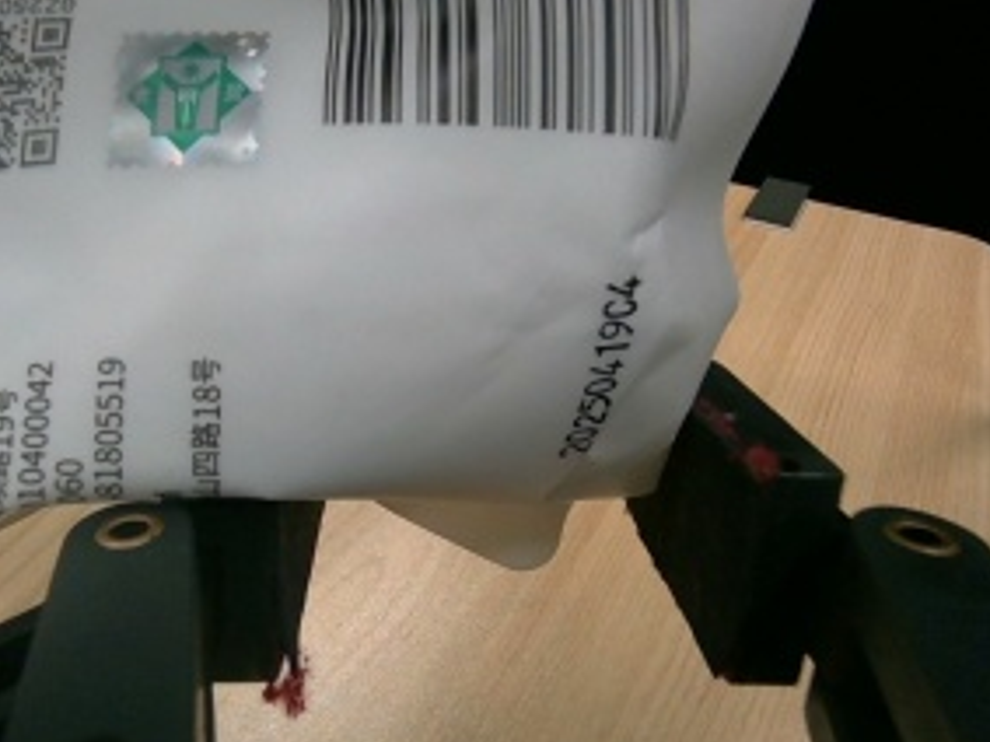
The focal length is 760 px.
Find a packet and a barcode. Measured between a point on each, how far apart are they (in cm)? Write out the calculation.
Packet: pixel (194, 218), depth ≈ 5.9 cm
Barcode: pixel (491, 33), depth ≈ 5.8 cm
Difference in the image plane ≈ 2.7 cm
Depth difference = 5.9 - 5.8 = 0.1 cm
Distance = sqrt(difference in the image plane^2 + depth difference^2) = sqrt(2.7^2 + 0.1^2) = 2.7 cm
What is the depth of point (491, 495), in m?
0.069
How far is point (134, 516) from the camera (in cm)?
6.1
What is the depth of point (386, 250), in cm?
5.8
